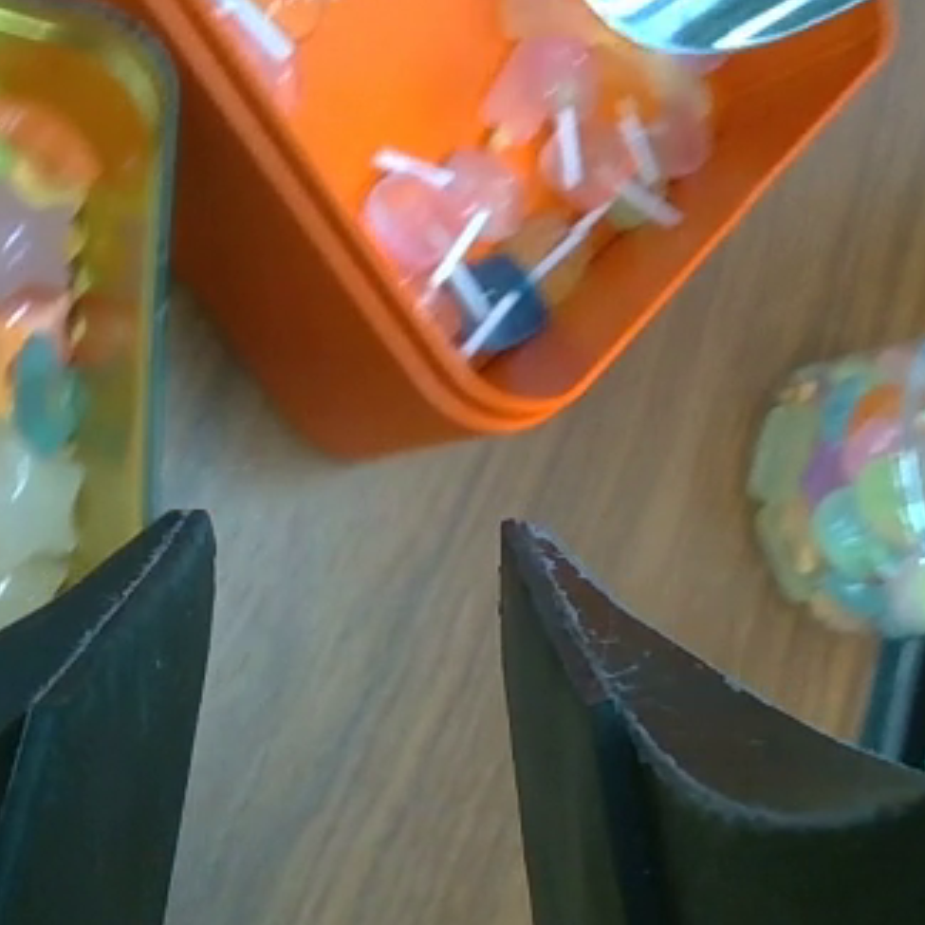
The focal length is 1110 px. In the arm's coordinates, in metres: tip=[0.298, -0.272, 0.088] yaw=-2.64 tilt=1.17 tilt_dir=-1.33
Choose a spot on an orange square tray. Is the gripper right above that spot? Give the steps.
Orange square tray: at (300, 337)
Where the gripper would land: (183, 570)
Gap right in the picture ≈ 0.015 m
Gap up in the picture ≈ 0.041 m
Picture right, in the arm's axes = (cos(yaw), sin(yaw)) = (cos(-2.64), sin(-2.64)) = (-0.877, -0.481)
Picture up, in the arm's axes = (-sin(yaw), cos(yaw)) = (0.481, -0.877)
Move = gap right * picture right + gap up * picture up = 0.015 * (-0.877, -0.481) + 0.041 * (0.481, -0.877) = (0.007, -0.043) m
Goal = tip + move = (0.298, -0.272) + (0.007, -0.043) = (0.305, -0.315) m
Length of the move = sqrt(0.007^2 + (-0.043)^2) = 0.044 m
Lined up (within 0.02 m)? 0.044 >= 0.02, so no
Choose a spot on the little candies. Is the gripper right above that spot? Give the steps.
Little candies: at (471, 223)
Where the gripper would land: (183, 570)
Gap right in the picture ≈ 0.064 m
Gap up in the picture ≈ 0.080 m
Picture right, in the arm's axes = (cos(yaw), sin(yaw)) = (cos(-2.64), sin(-2.64)) = (-0.877, -0.481)
Picture up, in the arm's axes = (-sin(yaw), cos(yaw)) = (0.481, -0.877)
Move = gap right * picture right + gap up * picture up = 0.064 * (-0.877, -0.481) + 0.080 * (0.481, -0.877) = (-0.018, -0.101) m
Goal = tip + move = (0.298, -0.272) + (-0.018, -0.101) = (0.280, -0.373) m
Length of the move = sqrt((-0.018)^2 + (-0.101)^2) = 0.103 m
Lined up (within 0.02 m)? 0.103 >= 0.02, so no
